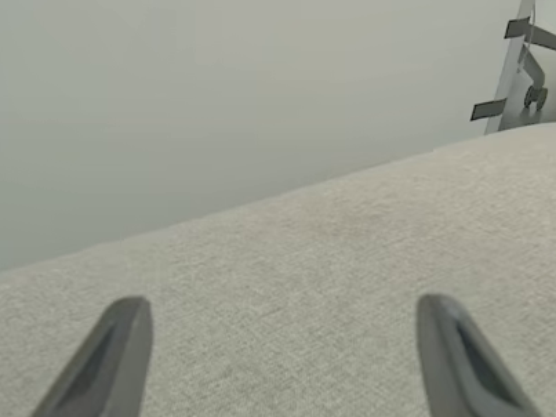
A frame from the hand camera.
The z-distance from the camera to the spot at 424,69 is 28.5 inches.
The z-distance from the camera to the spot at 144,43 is 19.9 inches.
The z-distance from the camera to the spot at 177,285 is 10.4 inches.
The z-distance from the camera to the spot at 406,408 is 8.0 inches.
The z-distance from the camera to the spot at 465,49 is 29.5 inches.
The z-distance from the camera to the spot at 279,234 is 12.6 inches.
